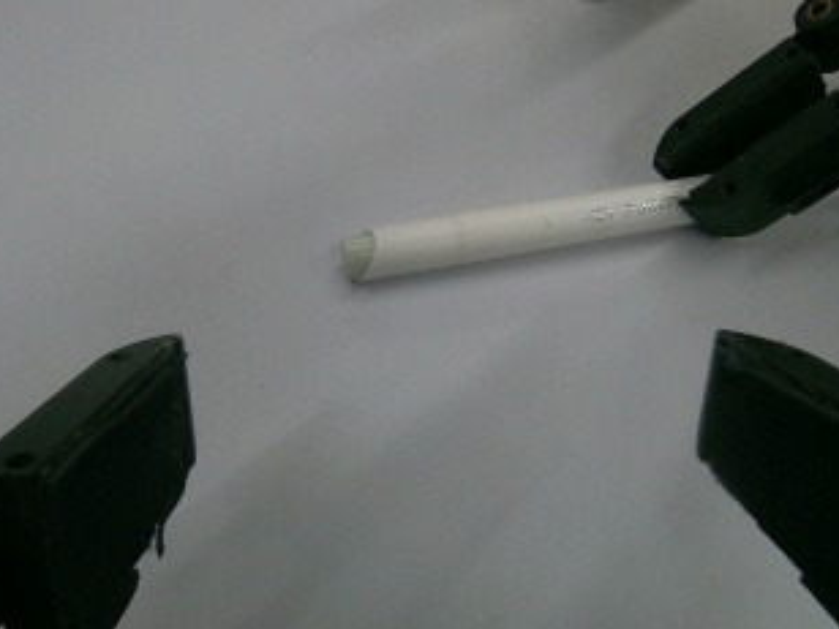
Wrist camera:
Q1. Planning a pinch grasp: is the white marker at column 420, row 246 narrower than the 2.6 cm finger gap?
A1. yes

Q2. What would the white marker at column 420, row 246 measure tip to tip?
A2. about 8.8 cm

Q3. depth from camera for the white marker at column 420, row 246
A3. about 14.9 cm

